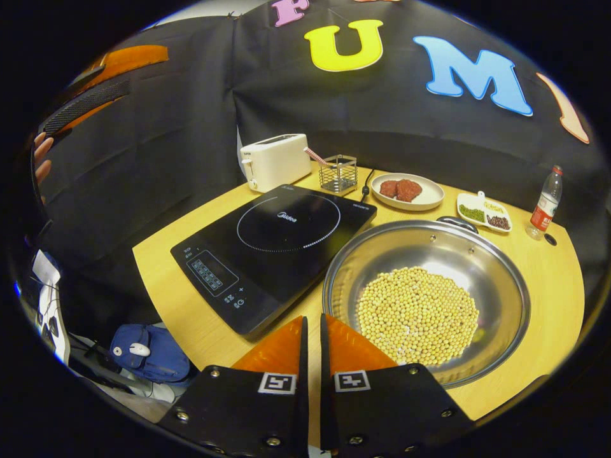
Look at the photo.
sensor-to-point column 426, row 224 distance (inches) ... 11.3
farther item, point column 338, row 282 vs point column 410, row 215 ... point column 410, row 215
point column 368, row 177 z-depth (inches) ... 24.3
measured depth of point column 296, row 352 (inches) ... 3.6
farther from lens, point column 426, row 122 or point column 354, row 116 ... point column 354, row 116
